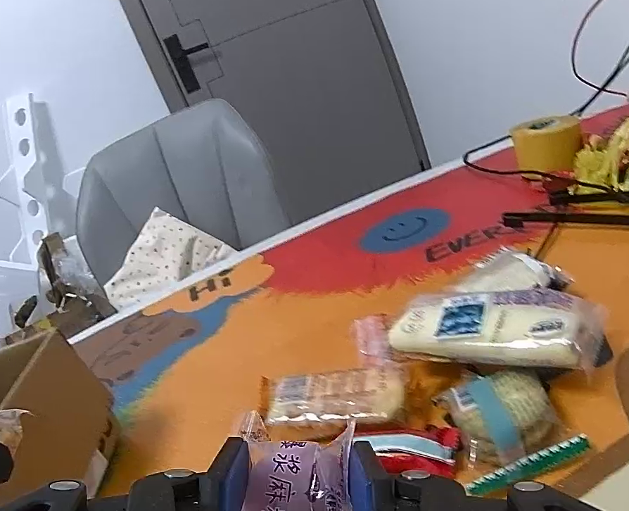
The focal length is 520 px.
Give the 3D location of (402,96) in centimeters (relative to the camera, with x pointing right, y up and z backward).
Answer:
(35.3, 65.2, -206.0)

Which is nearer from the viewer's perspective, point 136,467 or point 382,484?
point 382,484

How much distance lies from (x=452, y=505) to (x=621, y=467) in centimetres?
18.8

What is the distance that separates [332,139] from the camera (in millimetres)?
2085

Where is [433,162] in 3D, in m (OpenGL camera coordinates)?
(0.486, 0.386, -2.111)

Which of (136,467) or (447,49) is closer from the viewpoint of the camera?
(136,467)

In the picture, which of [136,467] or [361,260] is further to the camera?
[361,260]

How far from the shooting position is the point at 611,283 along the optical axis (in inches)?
13.21

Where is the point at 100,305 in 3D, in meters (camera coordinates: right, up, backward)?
(-0.768, -0.164, -1.787)

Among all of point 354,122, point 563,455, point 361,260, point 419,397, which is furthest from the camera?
point 354,122

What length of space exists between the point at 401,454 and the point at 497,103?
1.337 m

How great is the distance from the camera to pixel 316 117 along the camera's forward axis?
6.706 ft

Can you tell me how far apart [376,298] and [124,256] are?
0.851 m

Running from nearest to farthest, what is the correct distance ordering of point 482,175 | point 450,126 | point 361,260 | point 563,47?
point 361,260 → point 482,175 → point 563,47 → point 450,126

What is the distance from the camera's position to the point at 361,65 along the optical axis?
2007mm

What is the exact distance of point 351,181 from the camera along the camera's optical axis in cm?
215.9

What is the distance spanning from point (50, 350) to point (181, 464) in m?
0.122

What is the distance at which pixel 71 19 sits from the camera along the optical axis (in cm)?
171.1

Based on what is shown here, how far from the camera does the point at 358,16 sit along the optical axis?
1937 mm

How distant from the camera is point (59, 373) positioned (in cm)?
32.7

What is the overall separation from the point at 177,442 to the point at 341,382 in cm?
13.8

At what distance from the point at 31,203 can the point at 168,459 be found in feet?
5.835

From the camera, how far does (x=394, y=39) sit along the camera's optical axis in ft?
6.297
